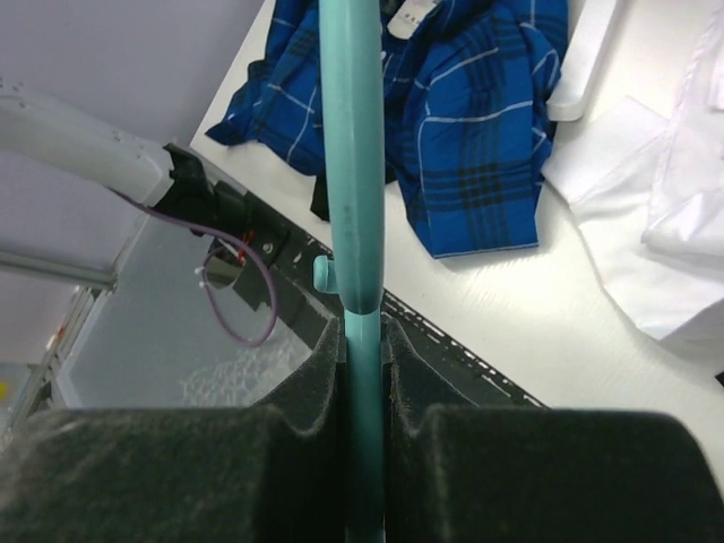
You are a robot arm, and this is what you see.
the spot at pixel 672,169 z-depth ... 14.0 in
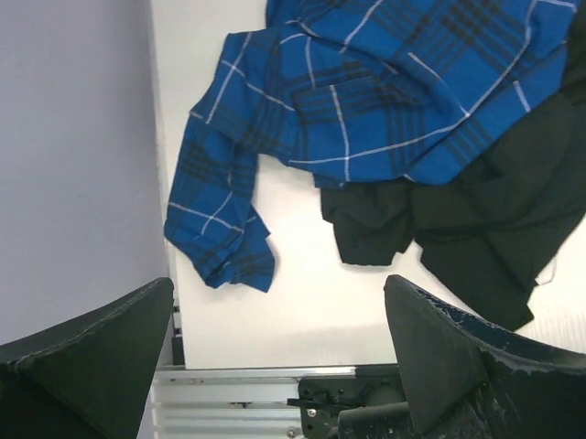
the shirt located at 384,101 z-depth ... 13.6 in
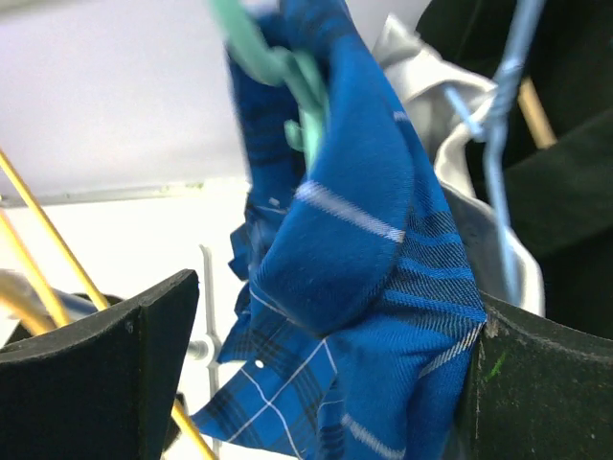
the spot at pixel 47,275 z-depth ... 28.4 in
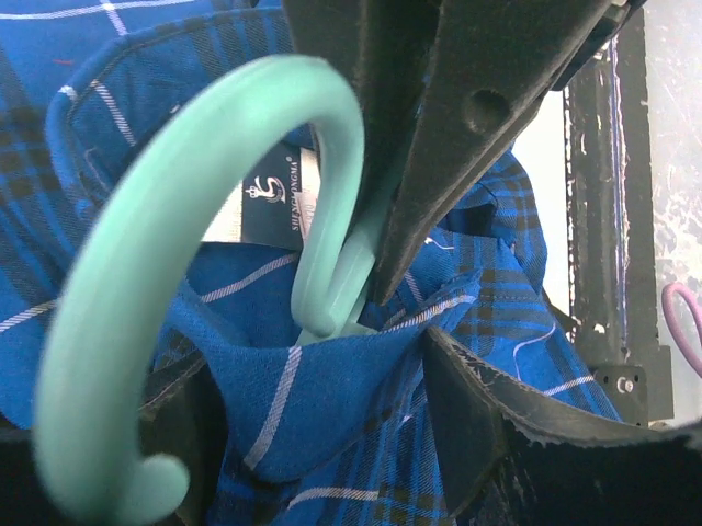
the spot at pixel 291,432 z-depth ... 4.5 in
